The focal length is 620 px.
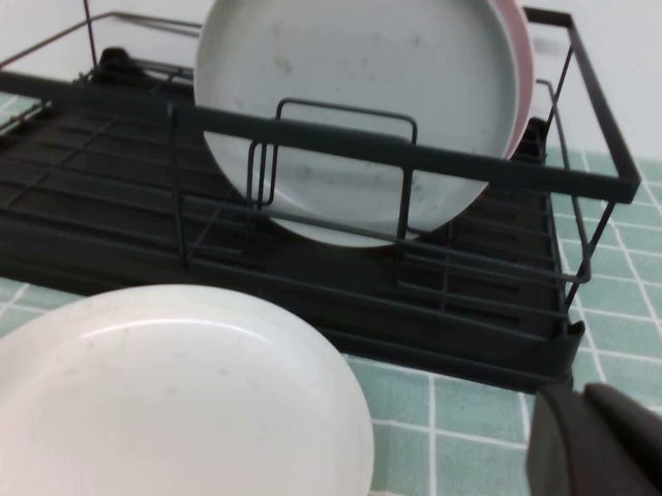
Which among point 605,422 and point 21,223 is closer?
point 605,422

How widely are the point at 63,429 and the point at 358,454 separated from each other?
0.12m

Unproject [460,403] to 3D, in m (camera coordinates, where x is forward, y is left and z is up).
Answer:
(0.293, -0.065, -0.070)

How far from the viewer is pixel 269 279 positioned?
33.5 centimetres

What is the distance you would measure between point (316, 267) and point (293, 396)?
9.4cm

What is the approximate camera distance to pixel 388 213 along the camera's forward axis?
37.4 centimetres

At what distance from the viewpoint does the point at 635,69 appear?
0.49m

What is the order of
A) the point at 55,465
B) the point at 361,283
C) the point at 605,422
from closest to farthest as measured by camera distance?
the point at 605,422 → the point at 55,465 → the point at 361,283

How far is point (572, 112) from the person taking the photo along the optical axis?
0.51 metres

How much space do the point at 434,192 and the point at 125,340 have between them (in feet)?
0.59

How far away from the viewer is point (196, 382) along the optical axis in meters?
0.28

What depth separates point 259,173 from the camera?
38.7 cm

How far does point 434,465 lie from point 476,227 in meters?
0.17

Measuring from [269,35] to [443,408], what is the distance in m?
0.23

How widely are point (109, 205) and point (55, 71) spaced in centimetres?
26.9

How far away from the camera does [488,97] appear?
0.35m

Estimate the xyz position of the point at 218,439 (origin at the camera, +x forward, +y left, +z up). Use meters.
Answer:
(0.264, 0.044, -0.078)

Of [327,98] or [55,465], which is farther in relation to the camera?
[327,98]

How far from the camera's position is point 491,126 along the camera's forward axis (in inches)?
13.83

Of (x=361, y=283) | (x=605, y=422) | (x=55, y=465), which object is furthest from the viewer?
(x=361, y=283)

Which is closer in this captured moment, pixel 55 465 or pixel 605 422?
pixel 605 422

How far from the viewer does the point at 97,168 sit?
42.5cm

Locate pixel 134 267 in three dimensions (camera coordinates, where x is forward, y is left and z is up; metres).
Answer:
(0.341, 0.102, -0.007)
